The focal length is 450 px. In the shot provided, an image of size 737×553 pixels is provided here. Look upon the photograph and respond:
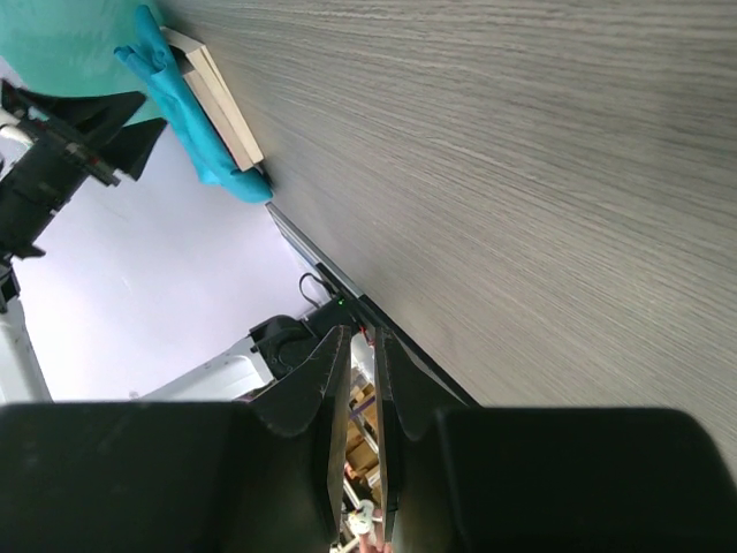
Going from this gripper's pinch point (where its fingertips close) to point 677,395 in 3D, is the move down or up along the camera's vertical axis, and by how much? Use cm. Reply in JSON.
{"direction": "down", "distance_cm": 2.6}

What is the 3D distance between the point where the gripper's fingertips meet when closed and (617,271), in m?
0.090

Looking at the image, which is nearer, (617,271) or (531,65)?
(531,65)

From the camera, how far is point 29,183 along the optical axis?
0.452 meters

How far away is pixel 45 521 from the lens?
3.0 centimetres

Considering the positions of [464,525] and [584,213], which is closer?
[464,525]

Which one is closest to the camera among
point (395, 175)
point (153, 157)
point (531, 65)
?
point (531, 65)

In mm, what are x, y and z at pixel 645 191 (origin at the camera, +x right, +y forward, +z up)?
(77, 124, 23)

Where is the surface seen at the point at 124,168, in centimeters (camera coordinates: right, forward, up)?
(-28.0, 51.0, 12.2)

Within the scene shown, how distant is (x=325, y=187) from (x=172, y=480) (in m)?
0.390

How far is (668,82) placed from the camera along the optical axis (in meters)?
0.102

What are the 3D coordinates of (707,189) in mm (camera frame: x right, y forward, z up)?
(83, 109, 21)

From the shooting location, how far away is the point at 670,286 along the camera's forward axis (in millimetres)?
137

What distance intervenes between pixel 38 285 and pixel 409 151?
73.8cm

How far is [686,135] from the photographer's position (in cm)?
10.6

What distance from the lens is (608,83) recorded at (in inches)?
4.50

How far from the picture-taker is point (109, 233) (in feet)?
2.395

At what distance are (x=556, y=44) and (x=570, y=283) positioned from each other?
9.4cm

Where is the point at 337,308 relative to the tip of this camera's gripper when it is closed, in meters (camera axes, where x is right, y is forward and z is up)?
(-0.042, 0.482, -0.027)

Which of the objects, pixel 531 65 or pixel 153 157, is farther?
pixel 153 157

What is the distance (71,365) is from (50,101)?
0.541 metres

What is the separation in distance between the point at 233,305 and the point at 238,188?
15.11 inches

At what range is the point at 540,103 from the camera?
0.450 ft

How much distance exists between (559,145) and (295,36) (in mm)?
188

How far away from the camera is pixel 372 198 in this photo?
321mm

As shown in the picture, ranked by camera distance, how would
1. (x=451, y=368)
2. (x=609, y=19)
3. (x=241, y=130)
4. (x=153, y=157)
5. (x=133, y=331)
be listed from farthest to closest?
1. (x=133, y=331)
2. (x=153, y=157)
3. (x=241, y=130)
4. (x=451, y=368)
5. (x=609, y=19)

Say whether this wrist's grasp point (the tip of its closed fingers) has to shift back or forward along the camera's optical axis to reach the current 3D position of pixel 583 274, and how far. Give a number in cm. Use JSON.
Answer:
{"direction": "forward", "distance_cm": 2.1}
